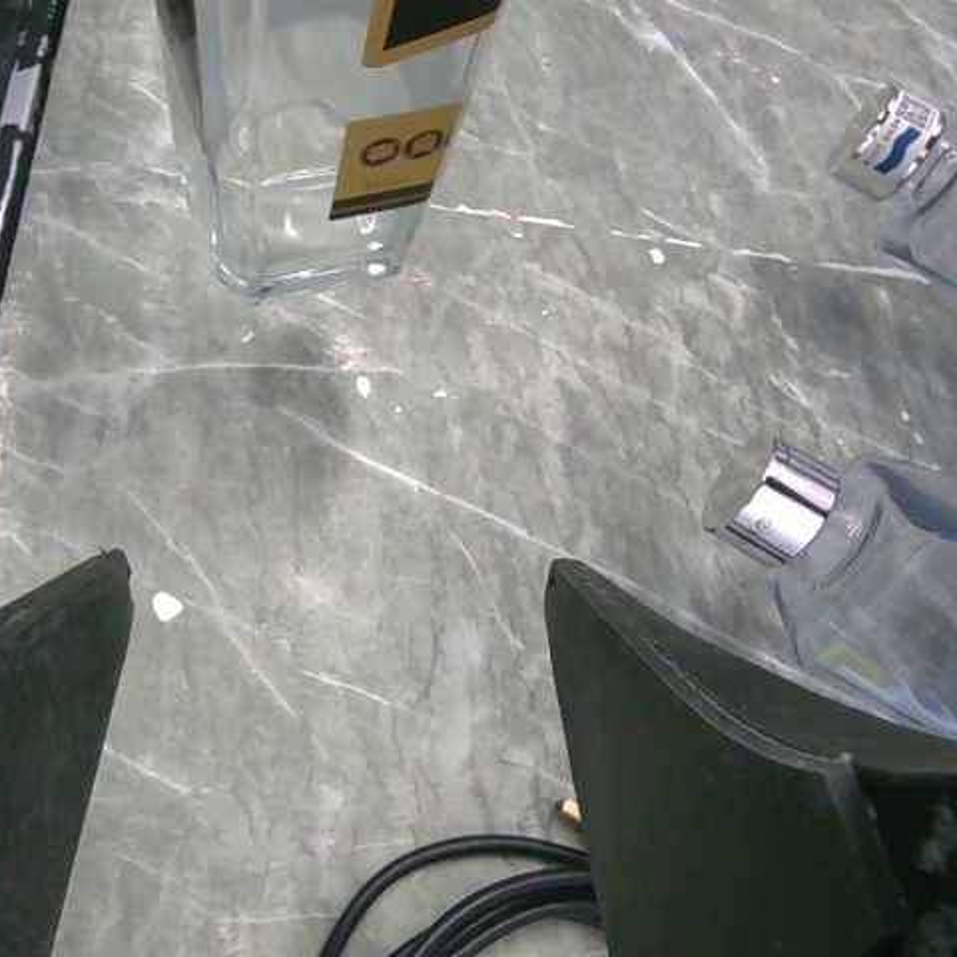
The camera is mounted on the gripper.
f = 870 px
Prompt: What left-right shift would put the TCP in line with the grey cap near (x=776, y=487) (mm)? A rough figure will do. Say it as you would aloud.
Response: right by one hundred nineteen millimetres

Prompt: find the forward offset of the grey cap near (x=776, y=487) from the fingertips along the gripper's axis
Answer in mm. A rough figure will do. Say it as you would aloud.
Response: sixty-nine millimetres

